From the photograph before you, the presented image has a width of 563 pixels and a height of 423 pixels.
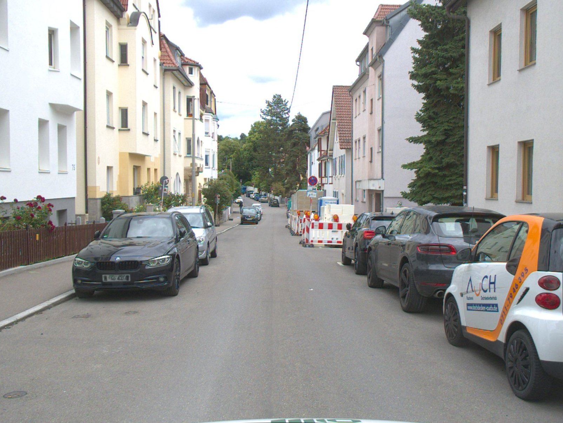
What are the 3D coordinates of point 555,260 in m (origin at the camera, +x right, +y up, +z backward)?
(2.30, -0.39, -4.74)

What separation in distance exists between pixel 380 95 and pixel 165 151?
55.9 ft

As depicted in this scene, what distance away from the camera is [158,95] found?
1463 inches

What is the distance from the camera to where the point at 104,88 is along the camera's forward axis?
26.8 meters

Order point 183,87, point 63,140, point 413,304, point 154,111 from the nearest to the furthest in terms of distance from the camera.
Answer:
point 413,304, point 63,140, point 154,111, point 183,87

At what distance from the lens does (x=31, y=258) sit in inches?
521

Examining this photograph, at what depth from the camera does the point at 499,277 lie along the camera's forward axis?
18.5ft

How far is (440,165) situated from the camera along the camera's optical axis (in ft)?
74.0

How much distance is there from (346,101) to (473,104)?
112 feet

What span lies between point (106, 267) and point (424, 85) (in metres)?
16.9

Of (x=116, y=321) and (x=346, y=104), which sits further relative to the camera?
(x=346, y=104)

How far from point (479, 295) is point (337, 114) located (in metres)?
43.8

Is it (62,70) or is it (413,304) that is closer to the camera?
(413,304)

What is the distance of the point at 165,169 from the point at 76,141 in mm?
20418

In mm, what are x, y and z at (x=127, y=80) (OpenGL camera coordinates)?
(-7939, 6426, -29407)

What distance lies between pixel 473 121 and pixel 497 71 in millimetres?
1702

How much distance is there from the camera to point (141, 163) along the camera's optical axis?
1273 inches

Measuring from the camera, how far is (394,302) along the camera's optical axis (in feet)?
31.8

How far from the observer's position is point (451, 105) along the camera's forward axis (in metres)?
23.0

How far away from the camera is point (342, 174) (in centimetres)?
4873

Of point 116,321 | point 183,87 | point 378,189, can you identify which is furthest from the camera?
point 183,87

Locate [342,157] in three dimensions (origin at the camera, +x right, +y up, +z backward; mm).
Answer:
(5256, 4410, -48683)

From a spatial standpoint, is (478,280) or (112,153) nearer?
(478,280)
